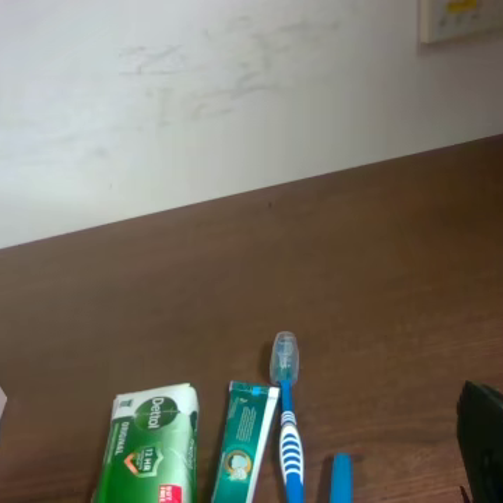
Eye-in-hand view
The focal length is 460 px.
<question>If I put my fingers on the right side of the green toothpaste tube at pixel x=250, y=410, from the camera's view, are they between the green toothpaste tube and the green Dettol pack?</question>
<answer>no</answer>
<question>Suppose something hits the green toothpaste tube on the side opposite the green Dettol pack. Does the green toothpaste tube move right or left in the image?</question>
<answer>left</answer>
